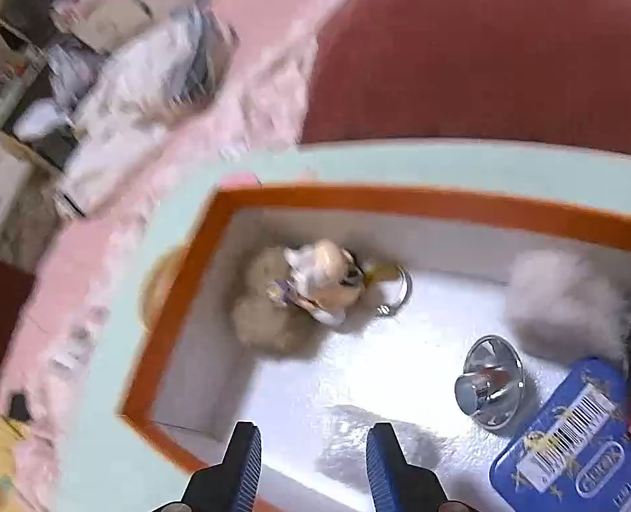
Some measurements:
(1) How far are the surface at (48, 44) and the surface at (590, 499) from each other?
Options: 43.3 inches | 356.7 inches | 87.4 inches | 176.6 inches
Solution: 87.4 inches
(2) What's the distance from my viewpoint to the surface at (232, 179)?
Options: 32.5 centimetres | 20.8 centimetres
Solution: 32.5 centimetres
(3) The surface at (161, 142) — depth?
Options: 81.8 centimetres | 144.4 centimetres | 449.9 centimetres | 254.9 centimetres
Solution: 81.8 centimetres
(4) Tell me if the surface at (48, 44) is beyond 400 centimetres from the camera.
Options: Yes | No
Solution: No
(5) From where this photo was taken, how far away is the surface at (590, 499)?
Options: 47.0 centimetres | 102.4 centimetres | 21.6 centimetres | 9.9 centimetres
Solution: 9.9 centimetres
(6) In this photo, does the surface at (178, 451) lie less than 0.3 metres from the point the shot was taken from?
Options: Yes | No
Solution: Yes
